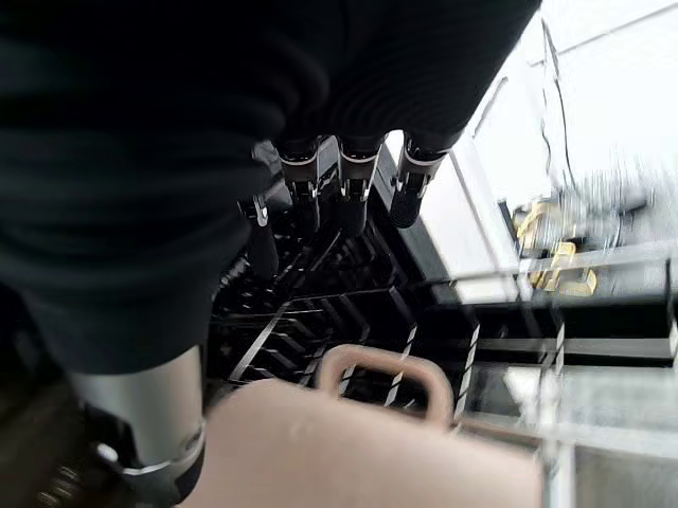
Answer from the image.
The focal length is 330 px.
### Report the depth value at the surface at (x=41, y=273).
Close to 2.0 inches.

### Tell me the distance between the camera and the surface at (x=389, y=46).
I'd estimate 2.4 inches.

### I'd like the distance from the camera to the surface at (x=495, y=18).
Estimated at 2.3 inches.

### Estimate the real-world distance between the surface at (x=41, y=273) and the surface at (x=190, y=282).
About 0.9 inches apart.

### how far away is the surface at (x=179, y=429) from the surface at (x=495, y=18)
It's about 4.1 inches.

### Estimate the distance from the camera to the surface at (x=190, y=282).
Estimated at 2.5 inches.

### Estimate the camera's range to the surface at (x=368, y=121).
About 3.2 inches from the camera.

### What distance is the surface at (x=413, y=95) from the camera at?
Roughly 2.9 inches from the viewpoint.

